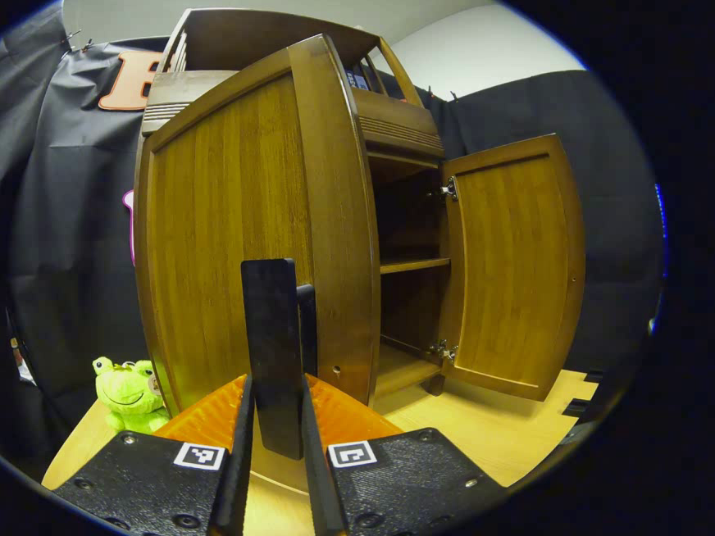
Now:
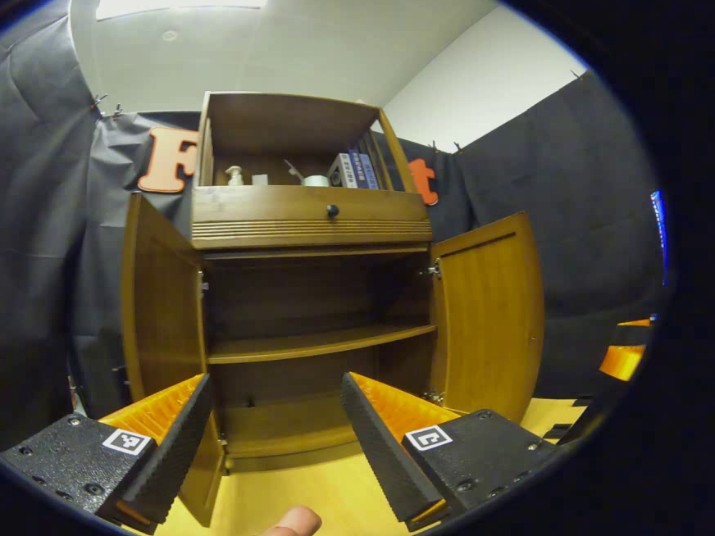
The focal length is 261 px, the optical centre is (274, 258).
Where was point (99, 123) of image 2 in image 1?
[67, 56]
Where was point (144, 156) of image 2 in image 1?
[109, 77]
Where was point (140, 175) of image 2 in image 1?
[102, 95]
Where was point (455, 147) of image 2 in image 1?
[451, 96]
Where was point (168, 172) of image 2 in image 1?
[133, 91]
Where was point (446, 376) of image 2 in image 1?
[461, 325]
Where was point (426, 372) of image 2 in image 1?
[435, 319]
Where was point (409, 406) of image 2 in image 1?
on the gripper
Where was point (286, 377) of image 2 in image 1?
hidden
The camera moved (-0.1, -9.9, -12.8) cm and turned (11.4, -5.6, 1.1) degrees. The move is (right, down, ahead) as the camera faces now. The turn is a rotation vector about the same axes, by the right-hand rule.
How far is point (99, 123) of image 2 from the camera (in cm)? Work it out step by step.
Match in image 1: (67, 56)
Lens distortion: too large to triangulate
Depth ~ 71.8 cm
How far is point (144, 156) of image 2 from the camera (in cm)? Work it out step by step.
Match in image 1: (109, 77)
Lens distortion: too large to triangulate
Depth ~ 77.9 cm
